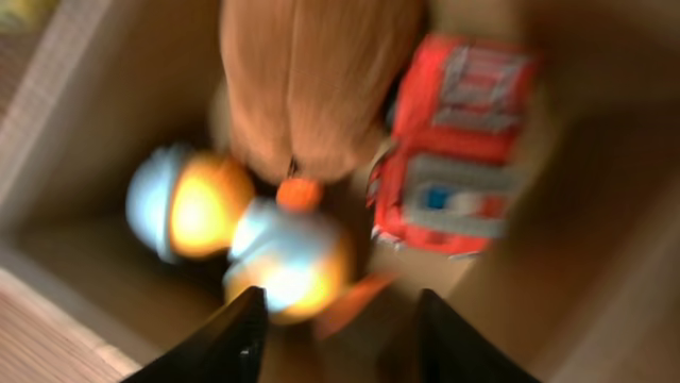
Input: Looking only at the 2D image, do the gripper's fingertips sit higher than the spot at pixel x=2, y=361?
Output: Yes.
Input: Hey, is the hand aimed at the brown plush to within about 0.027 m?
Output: No.
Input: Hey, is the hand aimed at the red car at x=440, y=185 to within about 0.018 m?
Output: No.
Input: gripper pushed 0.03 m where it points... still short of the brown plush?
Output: Yes.
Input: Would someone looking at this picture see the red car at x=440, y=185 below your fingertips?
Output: No.
